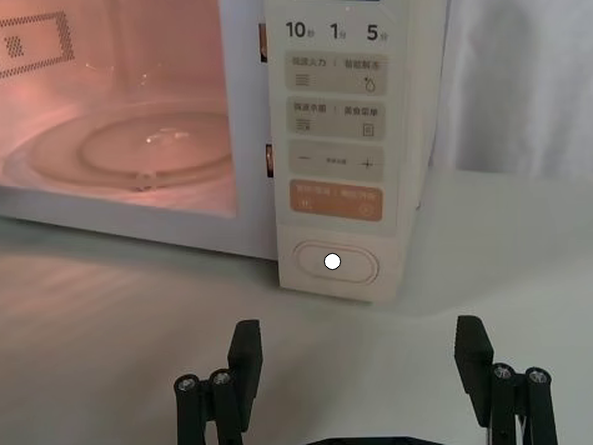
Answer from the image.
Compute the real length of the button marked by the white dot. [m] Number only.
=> 0.056
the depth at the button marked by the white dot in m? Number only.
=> 0.324
